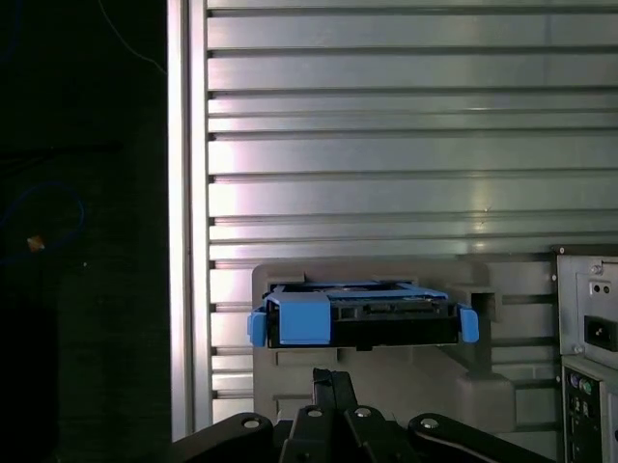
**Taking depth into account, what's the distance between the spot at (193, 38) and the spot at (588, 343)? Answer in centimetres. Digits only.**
45.4

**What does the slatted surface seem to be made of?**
It seems to be made of shiny metal, probably aluminium.

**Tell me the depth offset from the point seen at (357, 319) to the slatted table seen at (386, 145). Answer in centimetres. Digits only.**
16.0

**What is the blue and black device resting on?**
a grey holder

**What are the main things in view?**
gripper, blue and black device, grey holder, slatted surface, metal unit with socket

